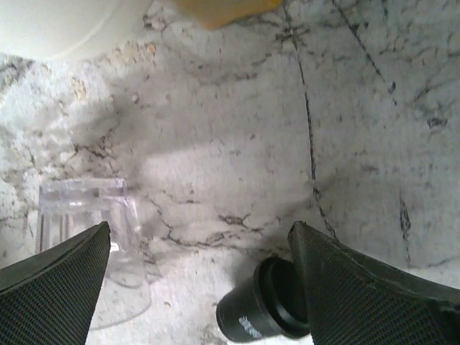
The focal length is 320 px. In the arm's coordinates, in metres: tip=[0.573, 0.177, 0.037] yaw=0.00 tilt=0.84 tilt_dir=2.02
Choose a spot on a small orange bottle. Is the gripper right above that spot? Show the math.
Small orange bottle: at (213, 14)
Where the gripper would land: (215, 221)
Error right in the image ≈ 0.011 m
Error up in the image ≈ 0.096 m
Image right, in the arm's axes = (cos(yaw), sin(yaw)) = (cos(0.00), sin(0.00)) = (1.000, 0.000)
Image up, in the arm's axes = (-sin(yaw), cos(yaw)) = (0.000, 1.000)
Move = error right * image right + error up * image up = 0.011 * (1.000, 0.000) + 0.096 * (0.000, 1.000) = (0.011, 0.096) m
Goal = tip + move = (0.573, 0.177) + (0.011, 0.096) = (0.584, 0.273) m
Length of the move = sqrt(0.011^2 + 0.096^2) = 0.097 m
Lined up (within 0.02 m)? 0.097 >= 0.02, so no
